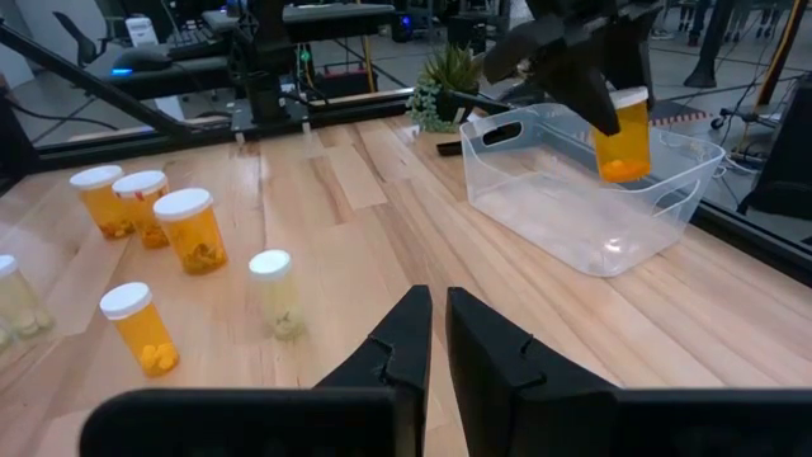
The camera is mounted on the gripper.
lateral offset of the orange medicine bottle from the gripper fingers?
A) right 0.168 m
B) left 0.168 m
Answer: A
